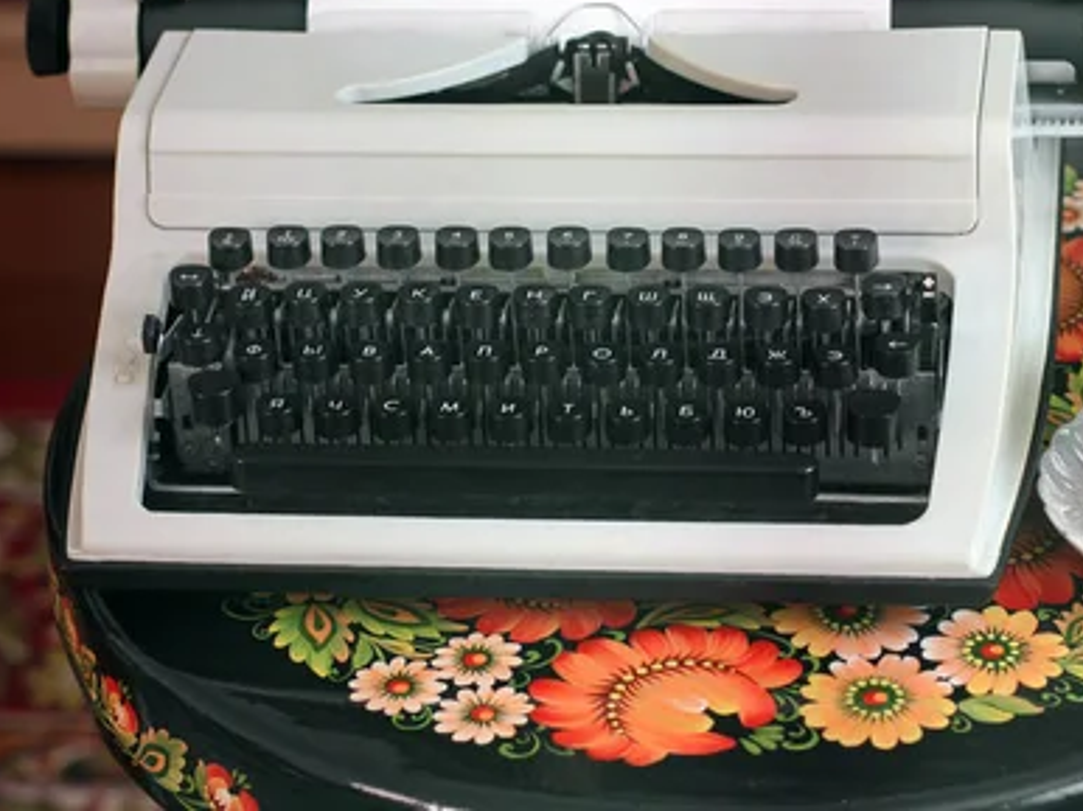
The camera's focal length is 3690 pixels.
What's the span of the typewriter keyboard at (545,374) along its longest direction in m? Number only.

0.27

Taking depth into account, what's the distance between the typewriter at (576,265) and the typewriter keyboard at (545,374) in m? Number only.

0.04

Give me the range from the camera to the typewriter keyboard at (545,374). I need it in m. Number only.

1.25

